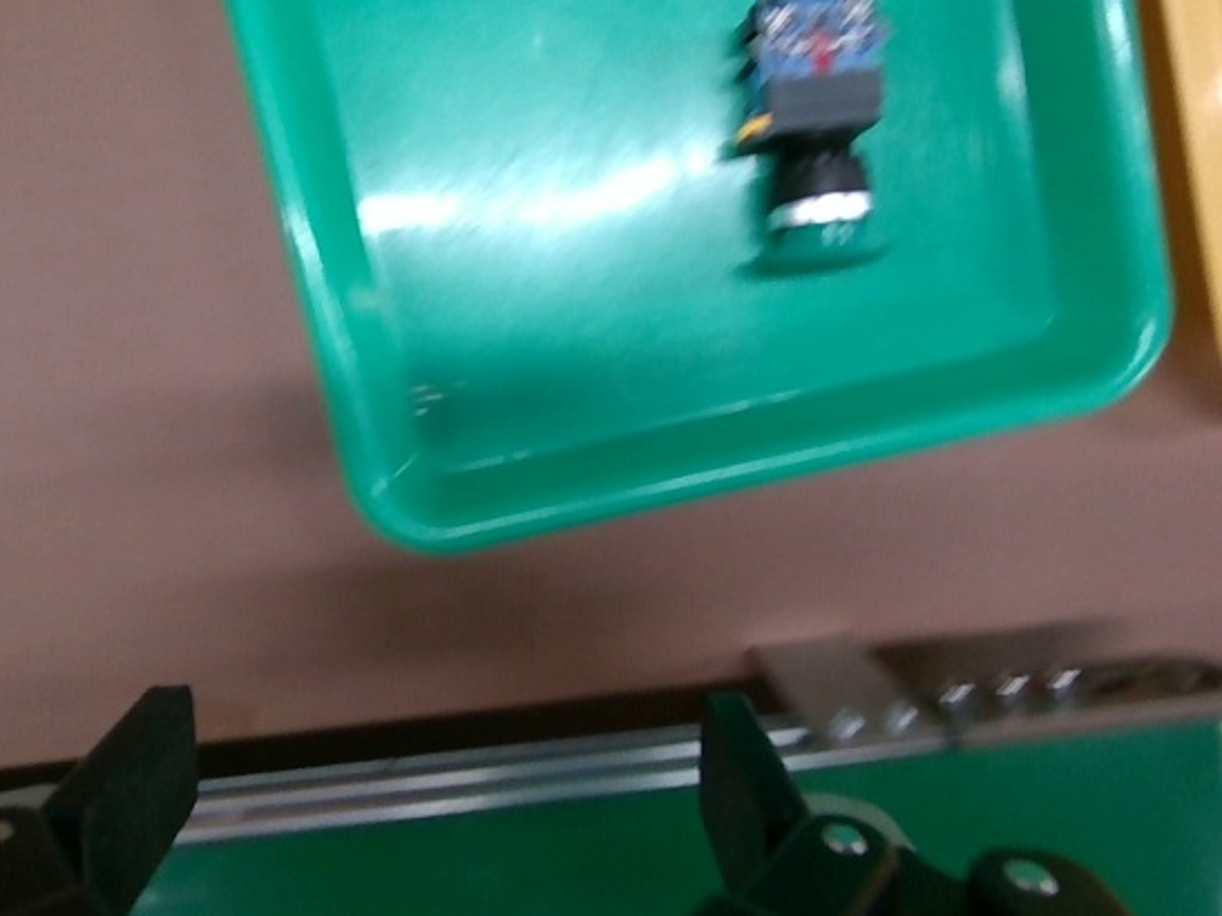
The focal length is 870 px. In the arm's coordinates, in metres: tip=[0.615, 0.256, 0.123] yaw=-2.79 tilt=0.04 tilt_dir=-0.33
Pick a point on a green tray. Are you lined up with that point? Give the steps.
Green tray: pixel (494, 61)
Where the gripper would land: (488, 543)
Offset right in the image ~ 0.005 m
Offset up in the image ~ 0.156 m
Image right, in the arm's axes = (cos(yaw), sin(yaw)) = (cos(-2.79), sin(-2.79)) = (-0.939, -0.344)
Image up, in the arm's axes = (-sin(yaw), cos(yaw)) = (0.344, -0.939)
Move = offset right * image right + offset up * image up = 0.005 * (-0.939, -0.344) + 0.156 * (0.344, -0.939) = (0.049, -0.148) m
Target = tip + move = (0.615, 0.256) + (0.049, -0.148) = (0.664, 0.108) m
Length of the move = sqrt(0.049**2 + (-0.148)**2) = 0.156 m
Lined up (within 0.02 m)? 0.156 >= 0.02, so no
